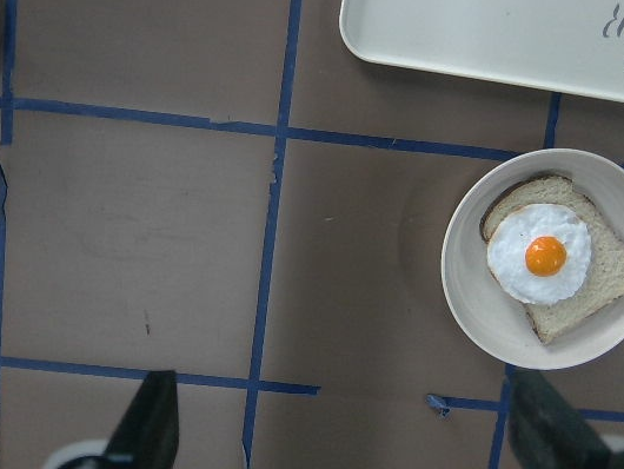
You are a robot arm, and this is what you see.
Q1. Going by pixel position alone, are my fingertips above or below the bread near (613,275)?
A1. In the picture, the fingertips are below the bread near (613,275).

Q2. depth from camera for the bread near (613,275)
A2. Maybe 487 millimetres.

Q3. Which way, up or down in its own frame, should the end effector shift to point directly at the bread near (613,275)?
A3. It's down in the gripper's frame.

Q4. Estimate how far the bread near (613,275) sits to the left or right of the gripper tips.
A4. Should be 272 millimetres to the right.

